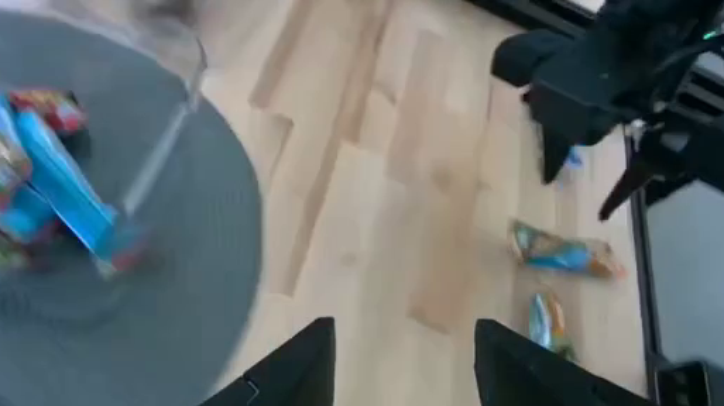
Sideways distance, fingertips to the wrapper at column 577, row 255? -> right: 18 centimeters
With 60 centimeters more along my pointing direction, would I still be short of the wrapper at column 577, row 255? -> nope
